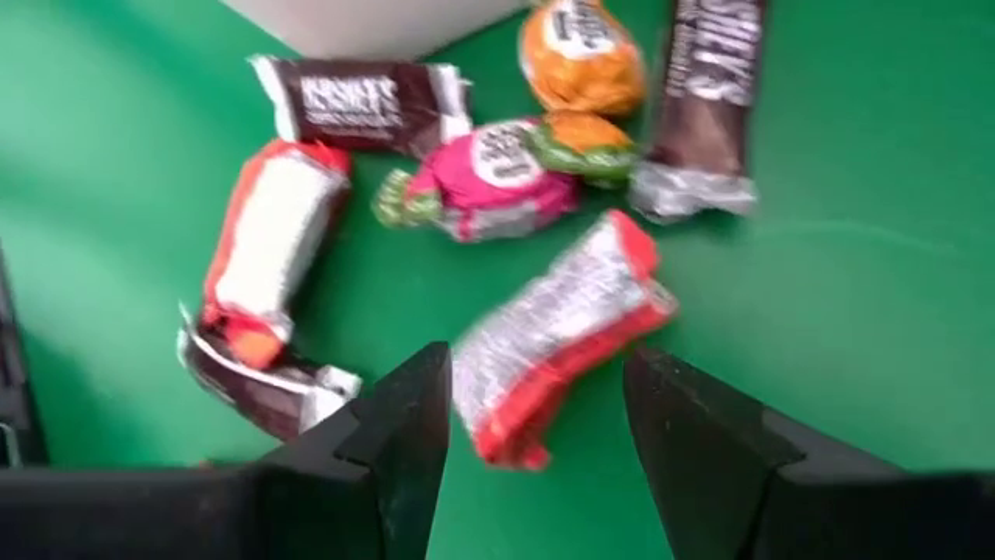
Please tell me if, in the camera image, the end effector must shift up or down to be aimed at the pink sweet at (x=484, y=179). Up
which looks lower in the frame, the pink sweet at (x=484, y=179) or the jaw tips The jaw tips
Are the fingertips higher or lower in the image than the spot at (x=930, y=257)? Lower
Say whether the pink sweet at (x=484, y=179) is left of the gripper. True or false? True
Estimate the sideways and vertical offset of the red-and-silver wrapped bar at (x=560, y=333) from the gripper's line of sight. Right 0.2 inches, up 0.2 inches
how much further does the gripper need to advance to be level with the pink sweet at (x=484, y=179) About 1.5 inches
